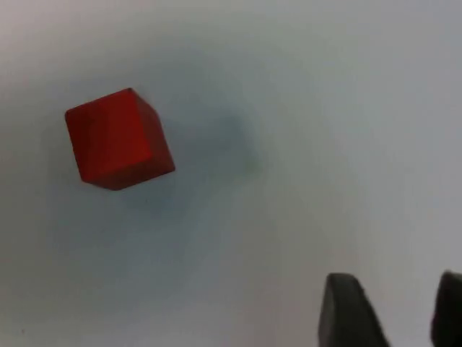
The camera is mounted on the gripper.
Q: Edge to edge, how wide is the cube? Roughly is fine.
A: I'd estimate 0.07 m.
